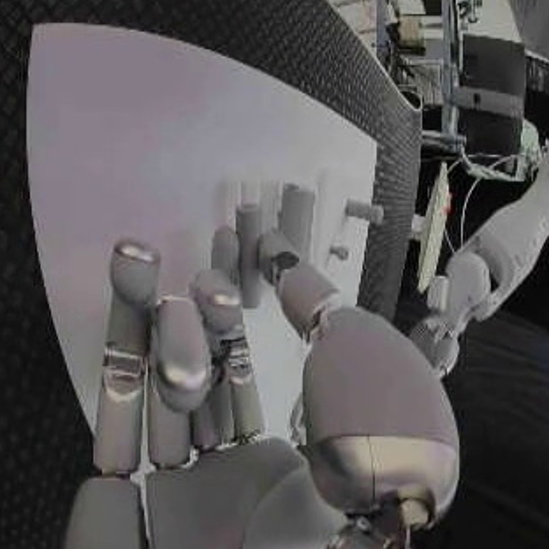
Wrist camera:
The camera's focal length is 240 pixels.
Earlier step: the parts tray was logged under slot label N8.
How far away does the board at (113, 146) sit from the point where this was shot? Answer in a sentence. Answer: The board at (113, 146) is at a depth of 9.7 cm.
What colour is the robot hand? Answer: Grey
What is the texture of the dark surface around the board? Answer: It has a repeating raised, bumpy pattern.
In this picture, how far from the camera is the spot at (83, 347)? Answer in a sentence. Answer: The distance between the lens and the spot at (83, 347) is 10.4 cm.
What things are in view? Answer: A grey robot hand, a pale board with several small grey cylindrical parts, a dark textured surface, another robot arm and some equipment with cables.
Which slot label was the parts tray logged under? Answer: N8
